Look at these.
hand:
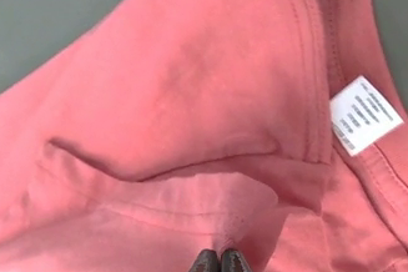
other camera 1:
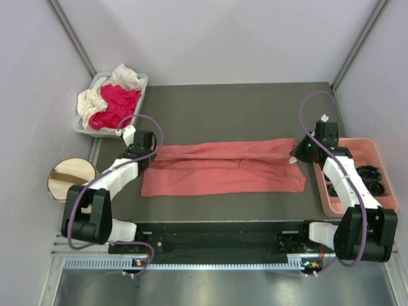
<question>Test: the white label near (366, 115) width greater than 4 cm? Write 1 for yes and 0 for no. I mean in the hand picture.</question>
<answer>0</answer>
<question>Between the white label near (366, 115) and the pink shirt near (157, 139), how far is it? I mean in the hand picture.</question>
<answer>about 10.1 cm</answer>
